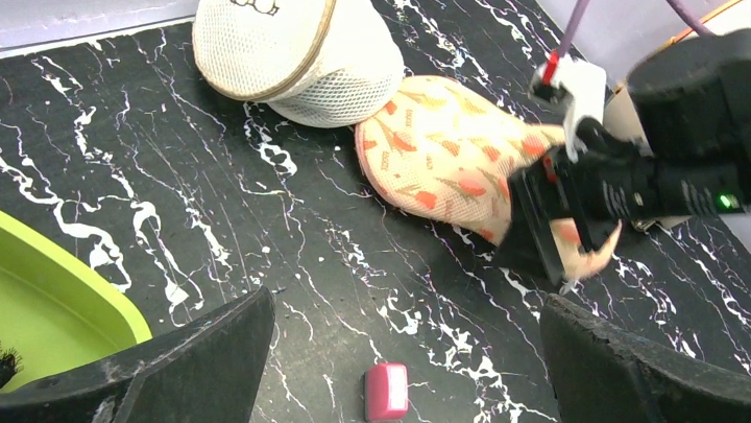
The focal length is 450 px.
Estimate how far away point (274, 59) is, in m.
0.374
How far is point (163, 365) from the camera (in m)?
0.086
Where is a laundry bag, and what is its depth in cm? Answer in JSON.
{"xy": [296, 52], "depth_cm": 36.7}
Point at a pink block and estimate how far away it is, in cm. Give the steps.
Position in the image: (386, 376)
Edges: (386, 362), (386, 420)
Span in the image = 420 - 362 = 58 px
Real span ≈ 4.2 cm
Depth = focal length × real span / span in the image = 450 × 4.2 / 58 = 32.6 cm
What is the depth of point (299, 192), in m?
0.430
